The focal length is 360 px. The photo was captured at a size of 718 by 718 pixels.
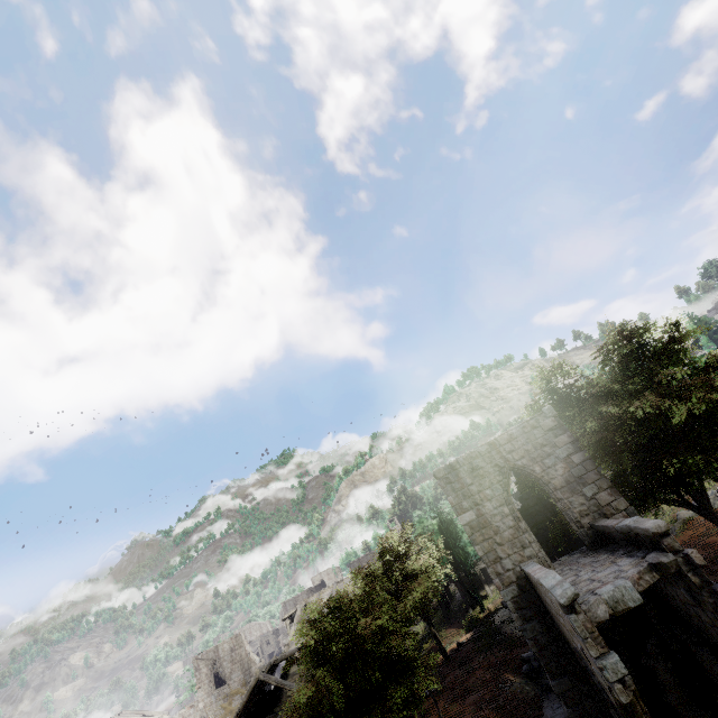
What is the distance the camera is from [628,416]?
14531mm

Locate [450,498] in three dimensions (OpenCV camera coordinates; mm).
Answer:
(3956, 6043, 15531)

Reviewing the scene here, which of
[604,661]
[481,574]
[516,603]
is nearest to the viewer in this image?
[604,661]

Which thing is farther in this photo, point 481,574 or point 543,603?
point 481,574

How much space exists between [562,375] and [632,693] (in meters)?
11.1

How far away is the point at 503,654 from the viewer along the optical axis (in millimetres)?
20188

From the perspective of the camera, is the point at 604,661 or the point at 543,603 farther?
the point at 543,603

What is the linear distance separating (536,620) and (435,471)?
6250 mm

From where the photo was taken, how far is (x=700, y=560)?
900 centimetres

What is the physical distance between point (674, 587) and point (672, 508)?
66.5 feet

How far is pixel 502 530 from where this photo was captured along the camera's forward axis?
14.6m

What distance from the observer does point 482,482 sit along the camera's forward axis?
15.5 m

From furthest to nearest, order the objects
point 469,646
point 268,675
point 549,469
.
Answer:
1. point 268,675
2. point 469,646
3. point 549,469

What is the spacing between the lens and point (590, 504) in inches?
561

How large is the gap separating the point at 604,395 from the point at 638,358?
3701 millimetres

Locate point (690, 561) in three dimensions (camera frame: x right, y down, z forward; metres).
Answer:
(8.47, 5.17, 9.17)

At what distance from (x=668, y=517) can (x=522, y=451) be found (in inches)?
668

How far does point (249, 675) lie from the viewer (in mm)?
44312

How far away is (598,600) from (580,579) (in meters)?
2.65

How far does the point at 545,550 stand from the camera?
60.8ft

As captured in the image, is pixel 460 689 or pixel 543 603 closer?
pixel 543 603

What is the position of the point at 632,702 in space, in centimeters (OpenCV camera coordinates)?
(602, 758, 791)

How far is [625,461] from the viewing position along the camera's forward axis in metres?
14.0
